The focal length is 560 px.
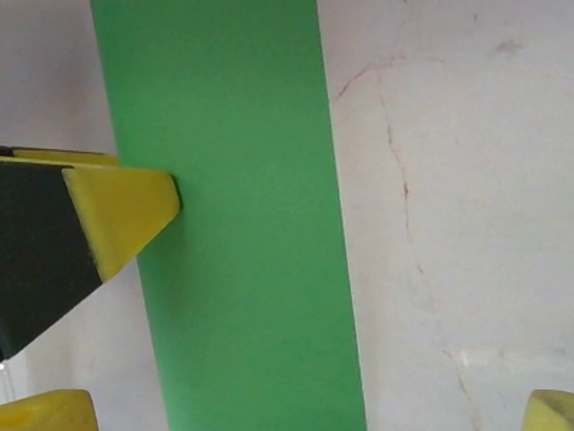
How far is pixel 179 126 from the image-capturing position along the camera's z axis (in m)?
0.210

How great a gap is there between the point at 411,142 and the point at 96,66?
0.174 m

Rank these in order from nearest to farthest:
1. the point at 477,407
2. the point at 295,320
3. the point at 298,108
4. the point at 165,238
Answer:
the point at 477,407
the point at 298,108
the point at 295,320
the point at 165,238

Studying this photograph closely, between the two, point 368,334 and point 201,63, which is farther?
point 201,63

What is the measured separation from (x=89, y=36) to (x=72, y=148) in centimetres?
6.5

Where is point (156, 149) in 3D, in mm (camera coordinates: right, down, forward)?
(-50, -25, 219)

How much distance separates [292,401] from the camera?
0.211 meters

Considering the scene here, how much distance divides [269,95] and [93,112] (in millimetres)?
128

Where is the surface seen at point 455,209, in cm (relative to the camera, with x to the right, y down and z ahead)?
(4.4, -0.1, 14.5)

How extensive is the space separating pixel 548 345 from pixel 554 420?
5.8 cm

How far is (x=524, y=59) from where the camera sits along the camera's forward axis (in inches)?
4.90

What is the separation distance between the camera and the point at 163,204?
0.198m

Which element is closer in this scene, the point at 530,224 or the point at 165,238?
the point at 530,224

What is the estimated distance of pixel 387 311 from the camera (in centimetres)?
16.9

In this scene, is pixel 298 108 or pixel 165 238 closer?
pixel 298 108

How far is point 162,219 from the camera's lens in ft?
0.641

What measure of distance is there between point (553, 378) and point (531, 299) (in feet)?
0.066

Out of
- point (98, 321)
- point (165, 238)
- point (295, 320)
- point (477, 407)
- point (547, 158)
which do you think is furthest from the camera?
point (98, 321)

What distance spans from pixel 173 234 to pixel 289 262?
2.20 inches

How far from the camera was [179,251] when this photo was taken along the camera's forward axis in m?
0.227

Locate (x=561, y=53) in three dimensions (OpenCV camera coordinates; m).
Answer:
(0.059, -0.035, 0.119)

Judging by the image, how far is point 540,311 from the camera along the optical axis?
0.134 m

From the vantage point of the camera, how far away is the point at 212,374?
23.8 centimetres
